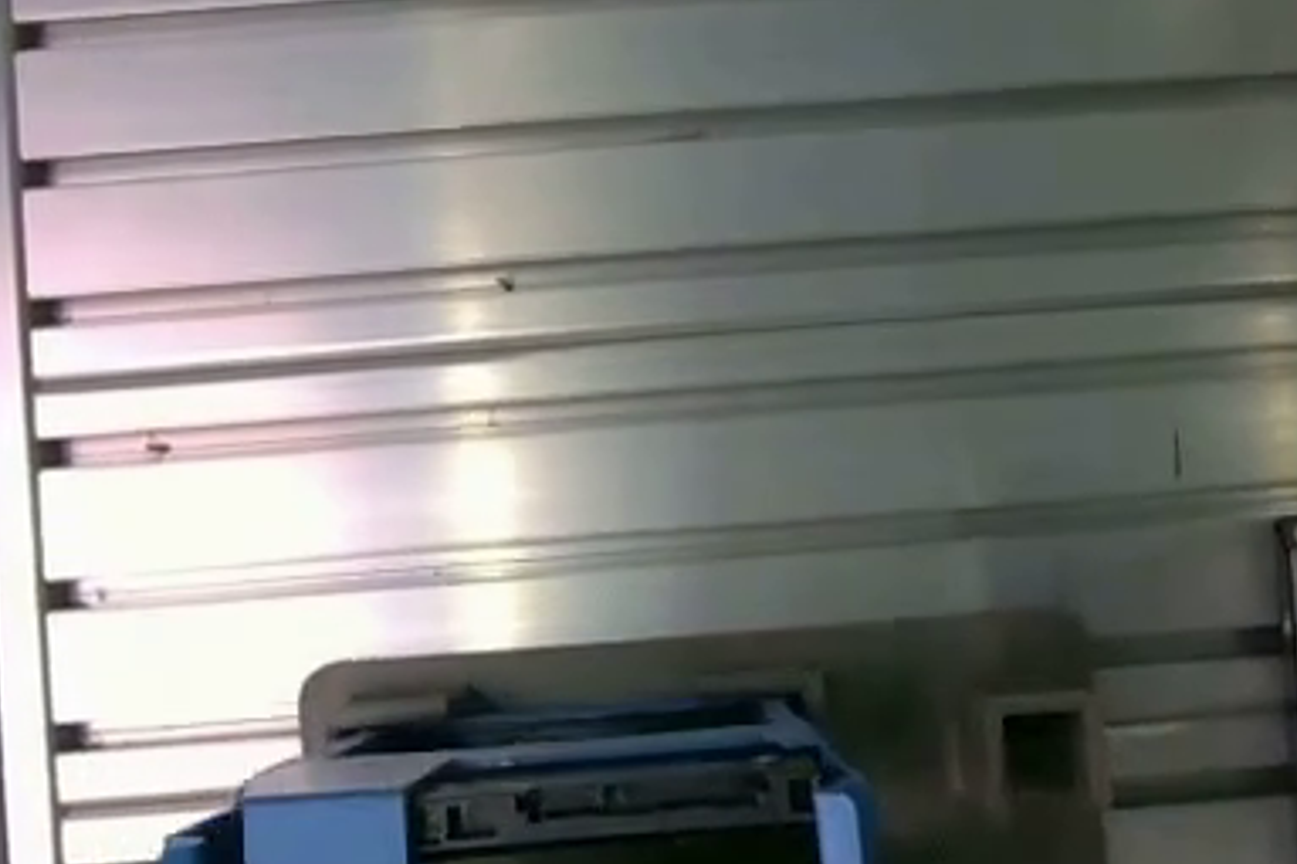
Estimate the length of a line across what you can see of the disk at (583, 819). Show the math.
Actual size ≈ 11.0 cm
Endpoints: (164, 851), (866, 798)
Size in pixels = sqrt((866 - 164)^2 + (851 - 798)^2) = 704 px
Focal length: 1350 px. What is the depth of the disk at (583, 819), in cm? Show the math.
Distance = focal length * actual size / size in pixels = 1350 * 11.0 / 704 = 21.1 cm
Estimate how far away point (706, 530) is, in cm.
37.8
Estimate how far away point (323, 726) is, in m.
0.365
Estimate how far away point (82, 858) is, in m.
0.371
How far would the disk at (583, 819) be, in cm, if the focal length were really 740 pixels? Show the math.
Distance = focal length * actual size / size in pixels = 740 * 11.0 / 704 = 11.6 cm
